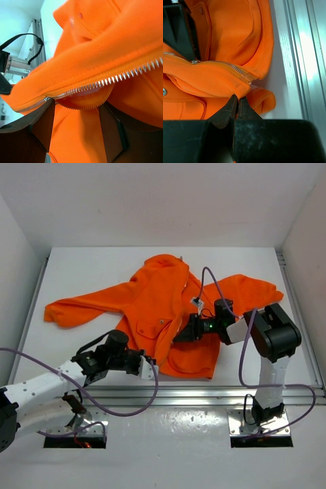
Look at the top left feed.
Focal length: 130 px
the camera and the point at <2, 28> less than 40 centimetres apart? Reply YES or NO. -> NO.
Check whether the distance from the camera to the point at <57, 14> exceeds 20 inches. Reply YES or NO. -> NO.
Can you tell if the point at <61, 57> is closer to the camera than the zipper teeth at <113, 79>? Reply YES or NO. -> NO.
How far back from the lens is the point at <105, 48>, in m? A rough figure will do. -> The point at <105, 48> sits about 0.10 metres away.
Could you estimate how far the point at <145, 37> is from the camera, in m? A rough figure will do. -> It's roughly 0.09 metres from the lens.
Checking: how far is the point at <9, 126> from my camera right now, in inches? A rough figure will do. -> 3 inches, roughly.
